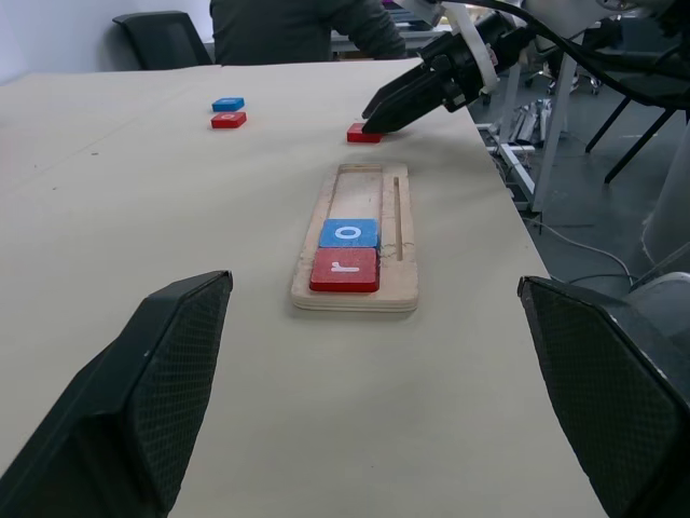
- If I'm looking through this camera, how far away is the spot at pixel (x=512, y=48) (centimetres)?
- About 30.6 cm
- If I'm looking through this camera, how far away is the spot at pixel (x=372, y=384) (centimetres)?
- About 15.2 cm
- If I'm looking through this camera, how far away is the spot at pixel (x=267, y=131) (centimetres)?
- About 40.6 cm
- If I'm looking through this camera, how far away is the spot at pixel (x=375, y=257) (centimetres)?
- About 20.0 cm
